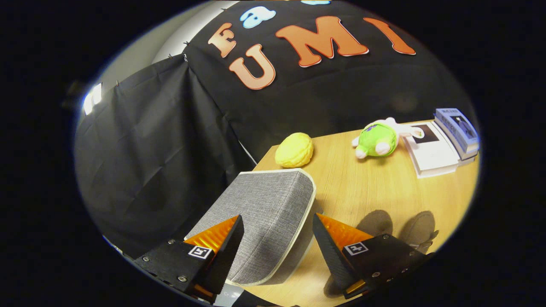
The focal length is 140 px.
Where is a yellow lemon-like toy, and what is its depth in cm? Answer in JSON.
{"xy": [294, 149], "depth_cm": 51.7}
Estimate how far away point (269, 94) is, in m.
0.739
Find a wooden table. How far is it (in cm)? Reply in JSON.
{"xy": [375, 192], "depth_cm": 29.7}
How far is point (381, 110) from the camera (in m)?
0.493
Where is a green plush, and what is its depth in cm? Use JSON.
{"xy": [377, 138], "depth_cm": 31.8}
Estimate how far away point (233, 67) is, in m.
0.685
